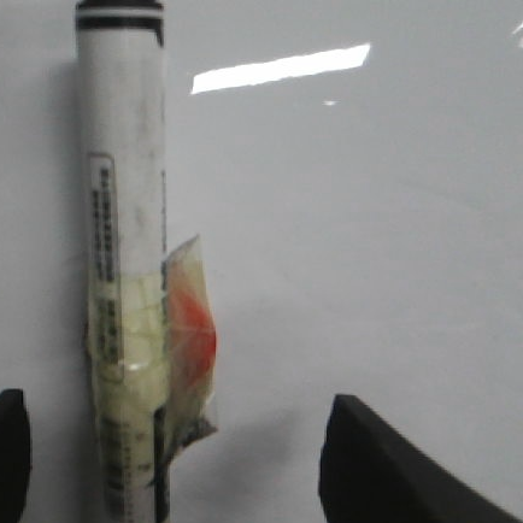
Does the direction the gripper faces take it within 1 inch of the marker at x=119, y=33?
No
